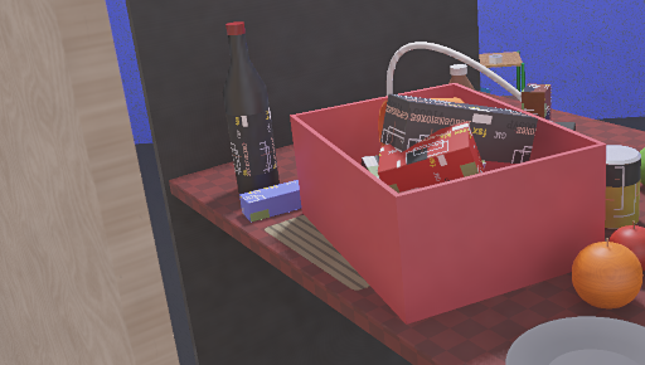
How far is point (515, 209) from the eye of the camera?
3.140ft

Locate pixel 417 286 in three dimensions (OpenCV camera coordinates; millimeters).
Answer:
(115, 126, 941)

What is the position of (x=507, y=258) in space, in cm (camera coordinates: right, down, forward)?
(23.4, 9.7, 97.6)

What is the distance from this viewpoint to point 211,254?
1.621 metres

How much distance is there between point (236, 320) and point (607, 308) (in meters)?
0.942

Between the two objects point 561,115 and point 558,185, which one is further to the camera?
point 561,115

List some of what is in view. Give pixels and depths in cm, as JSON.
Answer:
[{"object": "can", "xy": [621, 186], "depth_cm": 108.8}]

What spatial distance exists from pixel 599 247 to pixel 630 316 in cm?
9.0

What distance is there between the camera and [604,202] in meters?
1.004

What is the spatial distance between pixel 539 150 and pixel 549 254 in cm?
18.4

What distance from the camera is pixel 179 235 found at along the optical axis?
157.2 centimetres

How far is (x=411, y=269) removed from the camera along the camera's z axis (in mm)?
930

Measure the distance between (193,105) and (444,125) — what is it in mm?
645

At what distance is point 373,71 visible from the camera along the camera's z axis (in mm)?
1715

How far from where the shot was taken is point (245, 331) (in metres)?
1.715

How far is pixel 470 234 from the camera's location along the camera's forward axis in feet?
3.099
